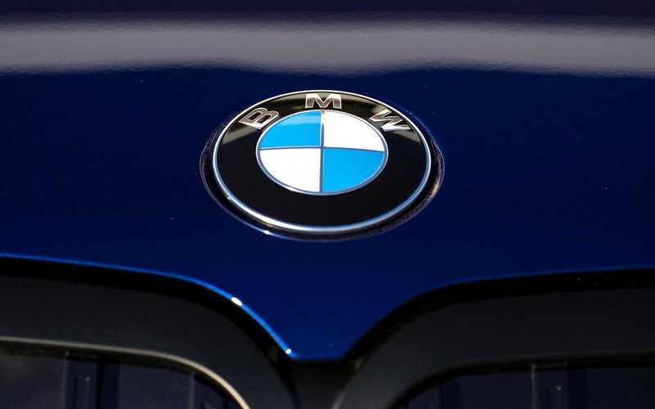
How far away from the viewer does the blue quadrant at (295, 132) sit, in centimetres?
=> 57.1 cm
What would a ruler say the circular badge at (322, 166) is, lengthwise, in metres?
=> 0.088 m
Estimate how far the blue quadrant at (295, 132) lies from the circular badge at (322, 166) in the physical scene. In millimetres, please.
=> 22 mm
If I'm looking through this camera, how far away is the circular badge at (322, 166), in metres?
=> 0.556 m
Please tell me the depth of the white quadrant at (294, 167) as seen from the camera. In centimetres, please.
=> 55.6 cm
